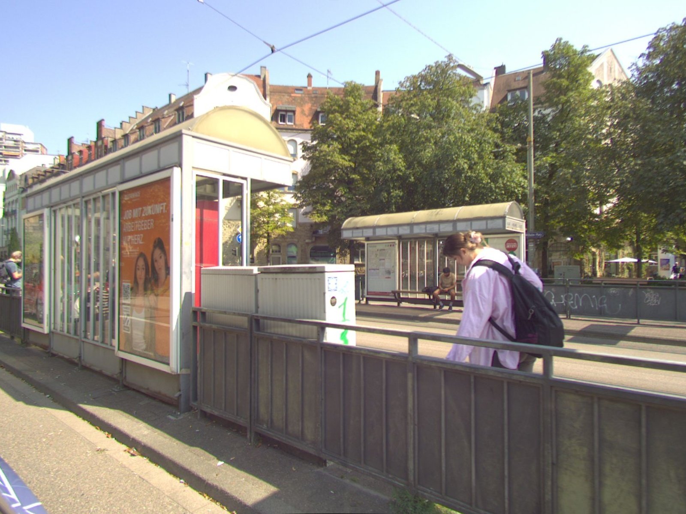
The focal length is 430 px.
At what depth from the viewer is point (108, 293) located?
4.95 meters

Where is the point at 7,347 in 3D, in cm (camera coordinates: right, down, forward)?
(-584, 153, 736)

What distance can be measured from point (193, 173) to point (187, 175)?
0.06 meters

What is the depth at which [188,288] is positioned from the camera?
389cm

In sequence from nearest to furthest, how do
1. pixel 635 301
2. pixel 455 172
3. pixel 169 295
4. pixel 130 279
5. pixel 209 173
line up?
pixel 169 295, pixel 209 173, pixel 130 279, pixel 635 301, pixel 455 172

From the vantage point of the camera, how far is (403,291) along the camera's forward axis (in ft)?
43.3

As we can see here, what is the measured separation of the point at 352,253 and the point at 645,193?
1663 cm

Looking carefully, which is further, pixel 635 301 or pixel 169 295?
pixel 635 301

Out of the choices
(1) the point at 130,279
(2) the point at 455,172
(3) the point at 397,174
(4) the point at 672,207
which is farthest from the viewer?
(3) the point at 397,174

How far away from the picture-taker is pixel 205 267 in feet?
12.8

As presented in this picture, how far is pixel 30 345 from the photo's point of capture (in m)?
7.07

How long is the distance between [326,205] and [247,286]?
2420cm

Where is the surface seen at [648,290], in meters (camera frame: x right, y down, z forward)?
(12.88, 1.38, 18.30)

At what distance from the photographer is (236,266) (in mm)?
3823

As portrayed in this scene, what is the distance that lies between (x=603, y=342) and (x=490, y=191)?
45.6 ft

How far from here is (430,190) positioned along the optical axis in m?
21.6

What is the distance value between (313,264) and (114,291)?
326 cm

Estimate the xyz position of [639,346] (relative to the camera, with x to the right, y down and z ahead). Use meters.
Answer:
(5.34, 1.58, 7.82)

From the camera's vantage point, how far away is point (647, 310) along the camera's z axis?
9632mm

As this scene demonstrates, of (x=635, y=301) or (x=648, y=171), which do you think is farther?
(x=648, y=171)

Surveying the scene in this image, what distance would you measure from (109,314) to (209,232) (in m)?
2.28

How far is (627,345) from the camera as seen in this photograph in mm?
7931

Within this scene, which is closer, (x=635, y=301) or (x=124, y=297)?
(x=124, y=297)
